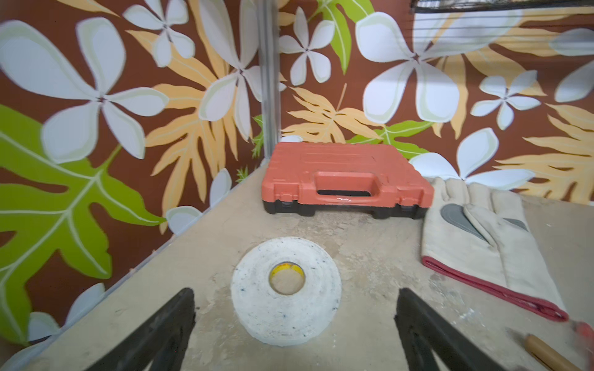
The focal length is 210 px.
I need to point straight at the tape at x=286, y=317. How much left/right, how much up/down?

The move is 0.9 cm to the left and 11.2 cm down.

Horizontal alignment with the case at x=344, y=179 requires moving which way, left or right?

Looks like right.

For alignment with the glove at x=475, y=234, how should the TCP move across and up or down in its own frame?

To center the glove at x=475, y=234 on the tool axis, the gripper moves 25.7 cm to the right and 10.7 cm down.

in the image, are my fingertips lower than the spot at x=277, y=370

No.

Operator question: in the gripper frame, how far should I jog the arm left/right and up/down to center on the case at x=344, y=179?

The alignment correction needed for the case at x=344, y=179 in the tool frame is 7.9 cm to the right and 6.0 cm down.

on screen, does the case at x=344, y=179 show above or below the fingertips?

In the image, the case at x=344, y=179 is above the fingertips.

